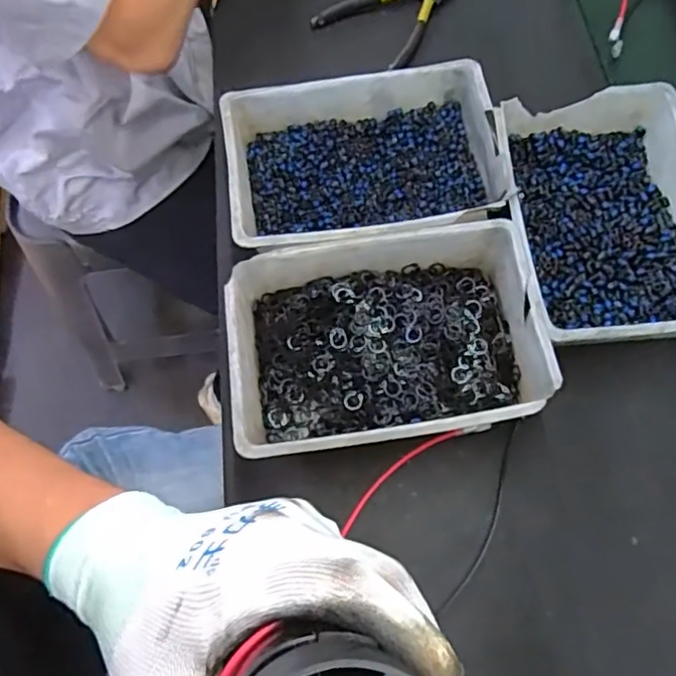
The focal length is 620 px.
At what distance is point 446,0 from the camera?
23.23 inches

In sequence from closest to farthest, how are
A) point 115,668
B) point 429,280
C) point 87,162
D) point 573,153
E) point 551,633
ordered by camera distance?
1. point 115,668
2. point 551,633
3. point 429,280
4. point 573,153
5. point 87,162

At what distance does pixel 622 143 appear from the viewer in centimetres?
50.5

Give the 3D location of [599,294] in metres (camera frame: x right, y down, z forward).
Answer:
(0.192, -0.032, 0.454)

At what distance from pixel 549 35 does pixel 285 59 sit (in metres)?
0.270

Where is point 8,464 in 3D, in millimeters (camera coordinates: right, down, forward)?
(-176, 68, 330)

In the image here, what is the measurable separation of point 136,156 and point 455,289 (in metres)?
0.414

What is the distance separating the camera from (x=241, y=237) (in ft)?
1.410

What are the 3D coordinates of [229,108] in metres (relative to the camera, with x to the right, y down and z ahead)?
(-0.085, -0.180, 0.483)

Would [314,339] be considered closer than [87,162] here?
Yes

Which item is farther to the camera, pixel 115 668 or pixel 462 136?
pixel 462 136

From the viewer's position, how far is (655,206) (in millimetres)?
477

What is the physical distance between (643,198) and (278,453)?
1.138ft

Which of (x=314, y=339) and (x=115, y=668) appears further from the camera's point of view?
(x=314, y=339)

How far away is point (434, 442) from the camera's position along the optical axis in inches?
16.54

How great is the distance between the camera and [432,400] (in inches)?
16.40

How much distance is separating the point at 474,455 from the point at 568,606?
0.107 m

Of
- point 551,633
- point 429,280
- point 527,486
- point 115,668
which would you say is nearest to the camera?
point 115,668

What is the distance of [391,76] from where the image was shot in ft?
1.617

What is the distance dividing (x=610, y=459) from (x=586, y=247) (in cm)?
16.0

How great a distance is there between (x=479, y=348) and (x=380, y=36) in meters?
0.351

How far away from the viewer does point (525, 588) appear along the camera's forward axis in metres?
0.386

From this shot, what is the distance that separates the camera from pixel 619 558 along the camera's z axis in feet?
1.287
